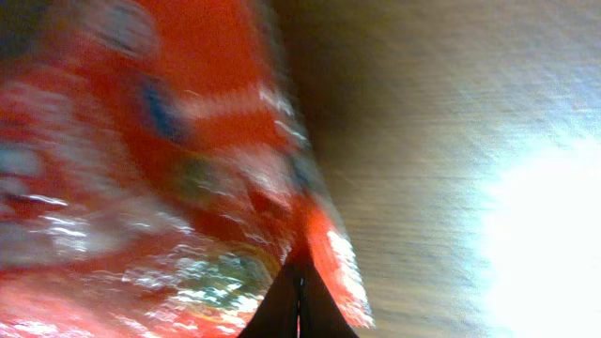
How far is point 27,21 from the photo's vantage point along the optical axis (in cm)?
7.4

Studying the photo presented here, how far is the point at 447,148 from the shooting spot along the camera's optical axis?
2.67 inches

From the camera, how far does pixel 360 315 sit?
10.1 centimetres

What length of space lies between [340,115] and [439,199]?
32 millimetres

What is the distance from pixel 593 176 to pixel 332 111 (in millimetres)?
56

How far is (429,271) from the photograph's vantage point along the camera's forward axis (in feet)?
0.28

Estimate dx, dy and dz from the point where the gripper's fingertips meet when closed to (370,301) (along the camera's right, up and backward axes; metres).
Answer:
(0.024, -0.008, -0.003)

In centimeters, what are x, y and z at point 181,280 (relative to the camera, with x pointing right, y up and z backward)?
(-4.3, -4.1, -11.2)

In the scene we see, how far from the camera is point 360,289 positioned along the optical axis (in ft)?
0.31

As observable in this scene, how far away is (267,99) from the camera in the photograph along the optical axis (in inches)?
2.85

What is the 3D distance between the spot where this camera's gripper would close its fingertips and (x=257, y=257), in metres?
0.01

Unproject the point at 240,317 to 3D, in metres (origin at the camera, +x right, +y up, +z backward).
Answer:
(-0.022, -0.057, -0.115)

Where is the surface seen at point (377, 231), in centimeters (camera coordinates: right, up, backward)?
(2.2, -1.7, -8.4)

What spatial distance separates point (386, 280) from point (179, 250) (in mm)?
69

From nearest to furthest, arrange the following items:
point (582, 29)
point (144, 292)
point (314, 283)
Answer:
point (582, 29), point (314, 283), point (144, 292)

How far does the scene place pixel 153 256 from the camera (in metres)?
0.11

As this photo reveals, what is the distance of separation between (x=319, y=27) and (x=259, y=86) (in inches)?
0.74

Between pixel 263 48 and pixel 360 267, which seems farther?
pixel 360 267

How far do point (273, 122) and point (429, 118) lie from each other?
0.04 metres

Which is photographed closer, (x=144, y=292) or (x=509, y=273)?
(x=509, y=273)

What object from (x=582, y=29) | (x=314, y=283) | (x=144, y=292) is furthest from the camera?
(x=144, y=292)

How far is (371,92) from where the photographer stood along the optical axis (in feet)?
0.22

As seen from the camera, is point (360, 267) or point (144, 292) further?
point (144, 292)

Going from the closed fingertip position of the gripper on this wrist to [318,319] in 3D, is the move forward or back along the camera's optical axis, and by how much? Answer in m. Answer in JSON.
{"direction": "back", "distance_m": 0.034}

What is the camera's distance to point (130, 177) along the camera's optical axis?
93 millimetres

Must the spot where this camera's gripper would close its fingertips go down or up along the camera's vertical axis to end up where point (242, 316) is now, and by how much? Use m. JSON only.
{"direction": "down", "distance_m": 0.021}

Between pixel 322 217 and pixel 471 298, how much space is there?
4.9cm
